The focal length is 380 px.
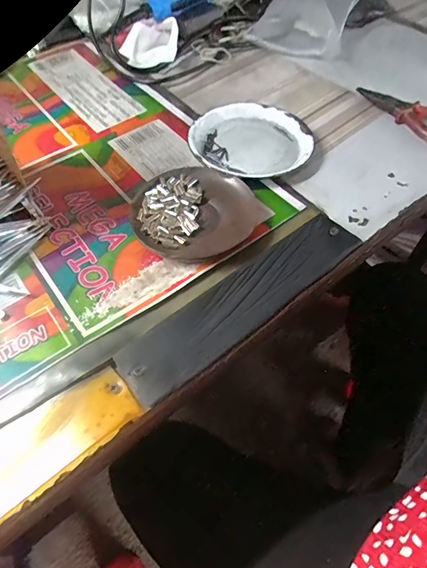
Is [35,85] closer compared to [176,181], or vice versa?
[176,181]

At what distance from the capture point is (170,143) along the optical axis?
42.9 cm

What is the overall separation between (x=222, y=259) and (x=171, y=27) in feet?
1.351

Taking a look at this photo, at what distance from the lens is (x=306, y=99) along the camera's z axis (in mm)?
499

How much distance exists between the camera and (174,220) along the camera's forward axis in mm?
345

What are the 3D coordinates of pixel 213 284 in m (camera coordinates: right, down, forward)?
(0.000, 0.000, 0.317)

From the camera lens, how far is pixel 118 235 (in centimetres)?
35.2

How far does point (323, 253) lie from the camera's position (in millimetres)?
331

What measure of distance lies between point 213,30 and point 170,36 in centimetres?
8.7

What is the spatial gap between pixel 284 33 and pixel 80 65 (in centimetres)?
30.2

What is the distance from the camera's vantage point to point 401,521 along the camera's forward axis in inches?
11.88

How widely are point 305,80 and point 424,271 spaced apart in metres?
0.325

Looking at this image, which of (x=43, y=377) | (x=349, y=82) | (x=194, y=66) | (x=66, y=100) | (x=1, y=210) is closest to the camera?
(x=43, y=377)

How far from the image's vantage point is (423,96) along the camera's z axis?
659mm

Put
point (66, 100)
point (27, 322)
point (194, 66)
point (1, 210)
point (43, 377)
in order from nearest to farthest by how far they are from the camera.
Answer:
point (43, 377)
point (27, 322)
point (1, 210)
point (66, 100)
point (194, 66)

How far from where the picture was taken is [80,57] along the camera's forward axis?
1.791ft

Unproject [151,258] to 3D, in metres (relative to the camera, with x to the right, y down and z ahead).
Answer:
(-0.055, -0.023, 0.337)

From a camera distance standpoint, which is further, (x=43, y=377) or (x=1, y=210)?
(x=1, y=210)

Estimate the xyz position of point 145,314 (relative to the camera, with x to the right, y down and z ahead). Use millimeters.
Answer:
(-55, 24, 302)

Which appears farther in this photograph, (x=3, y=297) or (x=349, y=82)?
(x=349, y=82)

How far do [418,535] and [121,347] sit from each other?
0.262 metres

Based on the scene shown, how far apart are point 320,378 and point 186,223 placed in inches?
26.04

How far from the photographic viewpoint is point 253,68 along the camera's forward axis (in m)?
0.531
